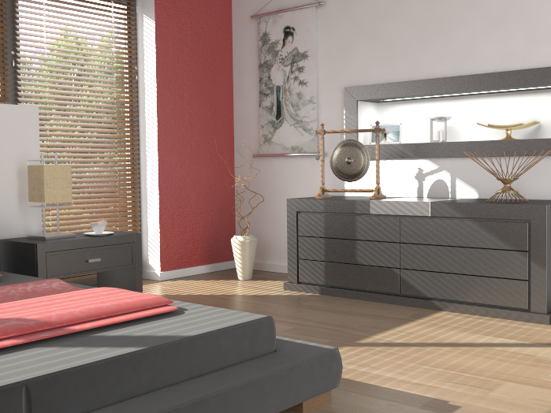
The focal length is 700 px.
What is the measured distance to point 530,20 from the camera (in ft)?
13.4

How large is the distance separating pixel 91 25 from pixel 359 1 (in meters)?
1.88

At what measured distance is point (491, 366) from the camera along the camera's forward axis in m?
2.81

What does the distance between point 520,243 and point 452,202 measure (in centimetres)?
45

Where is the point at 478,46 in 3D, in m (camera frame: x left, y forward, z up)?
(-1.25, 4.28, 0.99)

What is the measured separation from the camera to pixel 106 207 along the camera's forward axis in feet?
16.5

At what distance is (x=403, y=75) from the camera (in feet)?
15.2

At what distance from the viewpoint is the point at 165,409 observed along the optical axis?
1.83 meters

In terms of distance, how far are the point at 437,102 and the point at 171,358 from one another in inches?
129

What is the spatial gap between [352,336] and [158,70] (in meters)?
2.64

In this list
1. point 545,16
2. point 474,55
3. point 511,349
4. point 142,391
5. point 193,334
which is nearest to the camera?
point 142,391

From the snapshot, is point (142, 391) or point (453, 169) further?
point (453, 169)

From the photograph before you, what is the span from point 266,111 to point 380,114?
2.95 feet

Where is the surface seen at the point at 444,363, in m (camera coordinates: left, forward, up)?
(-0.69, 2.86, -0.64)

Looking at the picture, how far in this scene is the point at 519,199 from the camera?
4048mm

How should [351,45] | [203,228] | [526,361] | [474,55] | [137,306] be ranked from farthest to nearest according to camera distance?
[203,228] → [351,45] → [474,55] → [526,361] → [137,306]

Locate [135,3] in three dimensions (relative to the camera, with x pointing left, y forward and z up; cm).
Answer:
(103, 513, 149)

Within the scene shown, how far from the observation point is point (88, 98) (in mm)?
4820

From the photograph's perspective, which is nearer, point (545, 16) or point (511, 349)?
point (511, 349)

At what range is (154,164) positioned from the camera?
509cm

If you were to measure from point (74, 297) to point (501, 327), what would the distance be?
2.11m

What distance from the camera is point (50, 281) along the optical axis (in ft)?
9.51

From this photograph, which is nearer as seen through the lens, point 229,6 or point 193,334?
point 193,334
